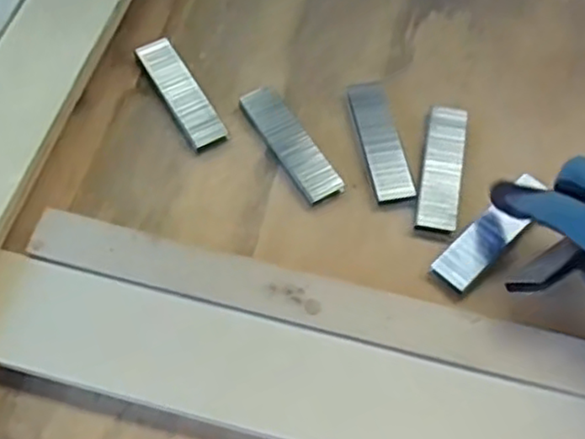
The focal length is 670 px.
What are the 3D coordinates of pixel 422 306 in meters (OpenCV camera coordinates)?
(0.082, 0.055, 0.421)

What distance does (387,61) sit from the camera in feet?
1.766

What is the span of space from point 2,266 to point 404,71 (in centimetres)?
32.8

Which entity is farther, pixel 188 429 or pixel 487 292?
pixel 487 292

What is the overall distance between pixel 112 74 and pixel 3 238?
158 millimetres

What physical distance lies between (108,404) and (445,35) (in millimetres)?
388

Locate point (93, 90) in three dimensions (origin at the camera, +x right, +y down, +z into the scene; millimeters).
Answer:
(-151, -97, 518)

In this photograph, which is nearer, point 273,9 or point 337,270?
point 337,270

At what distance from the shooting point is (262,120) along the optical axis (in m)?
0.510

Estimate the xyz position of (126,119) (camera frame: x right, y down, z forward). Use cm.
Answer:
(-12.5, -7.5, 51.4)

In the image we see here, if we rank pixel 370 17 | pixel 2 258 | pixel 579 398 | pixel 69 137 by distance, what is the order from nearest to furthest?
1. pixel 579 398
2. pixel 2 258
3. pixel 69 137
4. pixel 370 17

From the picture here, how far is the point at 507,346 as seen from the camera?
0.409m

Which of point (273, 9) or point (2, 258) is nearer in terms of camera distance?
point (2, 258)

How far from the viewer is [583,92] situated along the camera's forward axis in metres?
0.536

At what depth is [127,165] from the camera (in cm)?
49.5

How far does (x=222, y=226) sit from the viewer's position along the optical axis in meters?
0.470

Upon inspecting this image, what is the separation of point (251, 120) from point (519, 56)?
0.227 m

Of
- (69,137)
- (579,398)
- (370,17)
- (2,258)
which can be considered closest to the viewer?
(579,398)

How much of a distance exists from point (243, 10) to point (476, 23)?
196mm

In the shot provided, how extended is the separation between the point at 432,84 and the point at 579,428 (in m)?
0.273

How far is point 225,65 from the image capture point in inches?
21.29

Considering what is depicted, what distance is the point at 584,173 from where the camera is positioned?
404 millimetres

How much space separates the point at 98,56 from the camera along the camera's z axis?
1.724 feet
